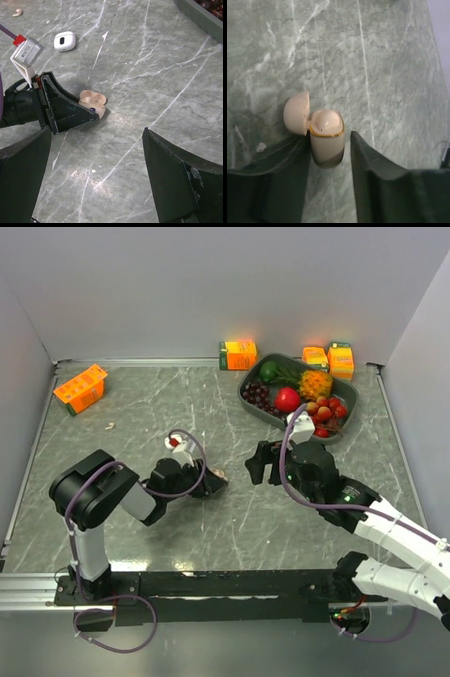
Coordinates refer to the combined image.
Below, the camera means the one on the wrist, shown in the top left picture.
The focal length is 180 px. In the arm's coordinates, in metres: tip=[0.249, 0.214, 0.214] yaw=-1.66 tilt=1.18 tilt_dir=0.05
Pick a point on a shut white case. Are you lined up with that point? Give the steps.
Shut white case: at (65, 41)
Where the gripper would land if lowered vertically: (136, 149)
Error right in the picture ≈ -0.145 m
Error up in the picture ≈ 0.245 m
Picture right, in the arm's axes = (cos(yaw), sin(yaw)) = (cos(-1.66), sin(-1.66)) = (-0.089, -0.996)
Picture up, in the arm's axes = (-sin(yaw), cos(yaw)) = (0.996, -0.089)
Move = error right × picture right + error up × picture up = -0.145 × (-0.089, -0.996) + 0.245 × (0.996, -0.089) = (0.257, 0.123) m
Target = tip + move = (0.249, 0.214) + (0.257, 0.123) = (0.506, 0.337) m
Distance to move = √(0.257² + 0.123²) = 0.285 m
Lined up (within 0.02 m)? 0.285 ≥ 0.02, so no
